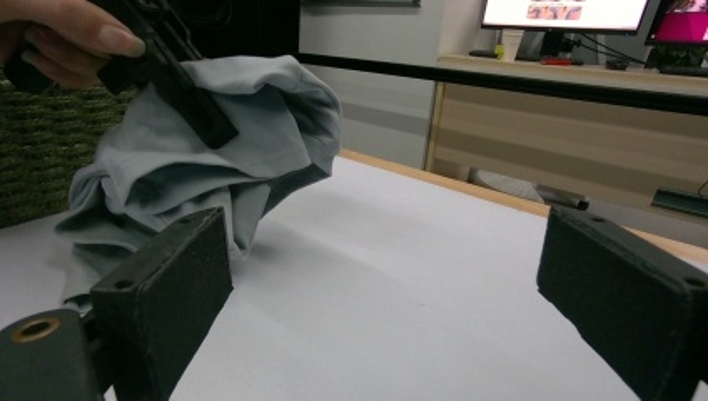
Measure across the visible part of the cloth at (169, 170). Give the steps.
Real size ~ 19.0 cm
Opposite edges: (69, 194), (339, 131)
Size in the image = sqrt((339 - 69)**2 + (194 - 131)**2) = 277 px
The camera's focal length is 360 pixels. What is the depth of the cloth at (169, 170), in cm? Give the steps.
Depth = focal length * real size / size in the image = 360 * 19.0 / 277 = 24.7 cm
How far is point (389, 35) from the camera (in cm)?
138.1
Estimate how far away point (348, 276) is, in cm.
27.1
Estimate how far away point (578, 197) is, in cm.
169.0
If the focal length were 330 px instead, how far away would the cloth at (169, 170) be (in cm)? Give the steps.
Depth = focal length * real size / size in the image = 330 * 19.0 / 277 = 22.6 cm
